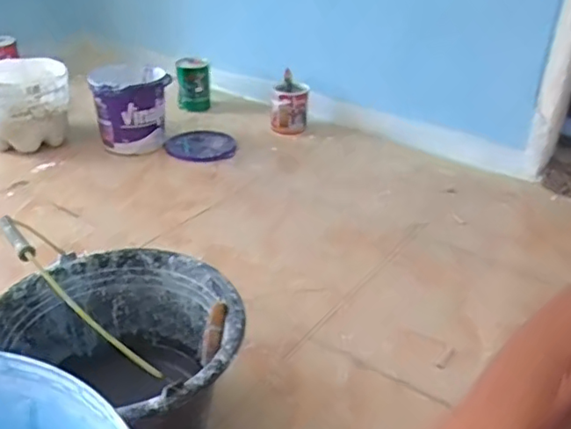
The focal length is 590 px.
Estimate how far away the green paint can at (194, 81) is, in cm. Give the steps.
Opposite edges: (192, 57), (193, 111)
Physical span ~ 16.4 cm
Apparent span = sqrt((193 - 192)**2 + (111 - 57)**2) = 54 px
Depth = focal length * physical span / apparent span = 590 * 16.4 / 54 = 179.2 cm
